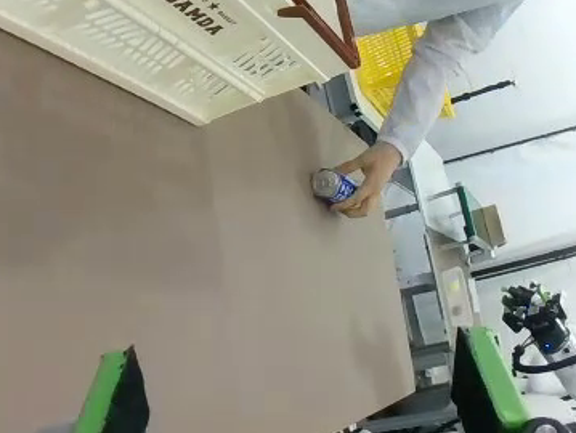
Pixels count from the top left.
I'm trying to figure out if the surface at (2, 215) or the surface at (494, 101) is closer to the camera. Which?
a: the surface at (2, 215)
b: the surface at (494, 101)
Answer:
a
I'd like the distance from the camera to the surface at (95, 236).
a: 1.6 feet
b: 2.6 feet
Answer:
a
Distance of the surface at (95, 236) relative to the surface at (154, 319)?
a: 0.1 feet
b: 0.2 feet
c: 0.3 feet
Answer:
c
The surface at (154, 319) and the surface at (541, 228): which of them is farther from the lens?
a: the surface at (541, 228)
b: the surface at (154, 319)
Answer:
a
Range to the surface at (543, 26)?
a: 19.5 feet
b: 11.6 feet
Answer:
b
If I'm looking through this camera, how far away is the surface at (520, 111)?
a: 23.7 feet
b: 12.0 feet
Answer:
b
